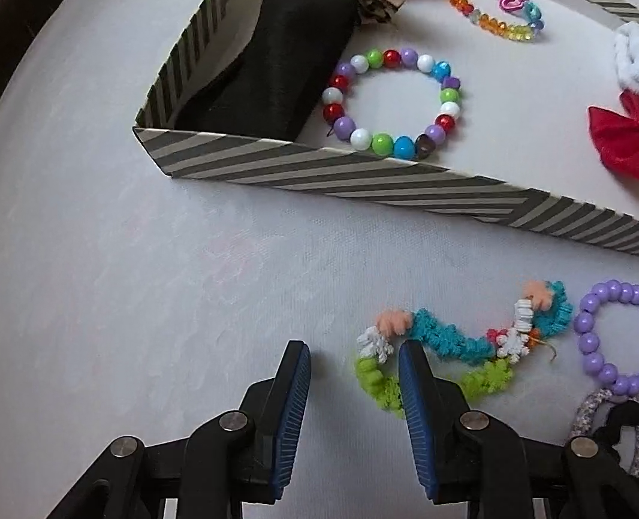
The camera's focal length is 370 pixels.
### Tell me how far into the scene the surface at (x=68, y=266) sits, measured from the camera. Answer in inches. Number only.
5.5

### If I drew a straight line from the surface at (x=523, y=96) to the surface at (x=240, y=196), how long would it be? Answer in inches. Number only.
6.2

### What distance is the surface at (x=91, y=491) from the camera at? Answer in inches. Number only.
2.2

### Which one is farther, camera-wise: the surface at (x=159, y=428) or the surface at (x=366, y=0)?
surface at (x=366, y=0)

### Please tell me the depth of the surface at (x=523, y=96) as seen from the camera. Answer in inches. Number only.
6.5

### Can you tell me whether the surface at (x=171, y=437) or the surface at (x=240, y=196) is closer to the camera?
surface at (x=171, y=437)

